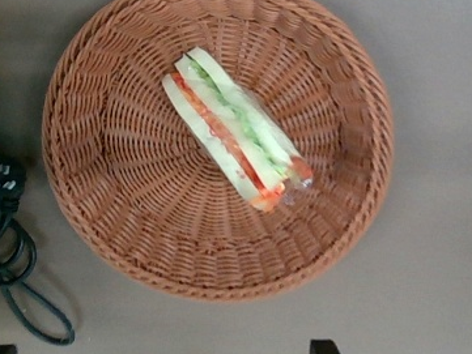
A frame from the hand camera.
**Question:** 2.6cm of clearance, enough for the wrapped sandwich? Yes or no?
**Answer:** no

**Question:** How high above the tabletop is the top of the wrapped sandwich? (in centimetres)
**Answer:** It reaches 13.1cm.

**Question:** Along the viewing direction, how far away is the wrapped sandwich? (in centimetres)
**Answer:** Estimated at 35.5cm.

